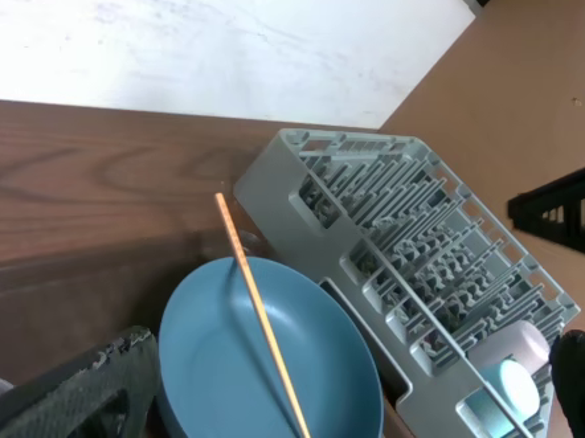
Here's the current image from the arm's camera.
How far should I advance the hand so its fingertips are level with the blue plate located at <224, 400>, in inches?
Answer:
~6.3 inches
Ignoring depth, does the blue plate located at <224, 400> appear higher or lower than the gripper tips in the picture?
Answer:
Lower
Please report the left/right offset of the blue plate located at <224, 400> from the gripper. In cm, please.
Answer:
Left: 10.2 centimeters
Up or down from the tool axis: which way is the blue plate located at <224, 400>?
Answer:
Down
